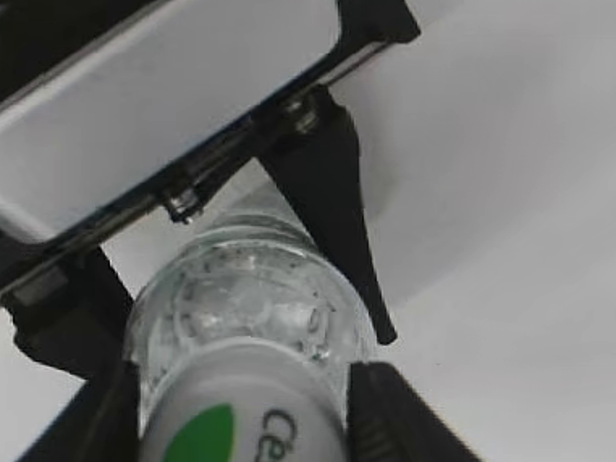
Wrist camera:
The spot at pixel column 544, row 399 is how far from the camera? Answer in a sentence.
The distance between the lens and the spot at pixel column 544, row 399 is 11.0 in.
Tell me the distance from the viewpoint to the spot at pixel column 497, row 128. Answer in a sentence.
The depth of the spot at pixel column 497, row 128 is 10.6 in.
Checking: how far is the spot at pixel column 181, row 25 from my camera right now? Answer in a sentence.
The distance from the camera to the spot at pixel column 181, row 25 is 4.5 in.
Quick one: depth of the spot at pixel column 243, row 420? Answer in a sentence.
From the viewpoint of this photo, the spot at pixel column 243, row 420 is 4.0 in away.
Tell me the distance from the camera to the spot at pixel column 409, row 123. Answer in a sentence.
From where the picture was taken, the spot at pixel column 409, row 123 is about 10.6 in away.
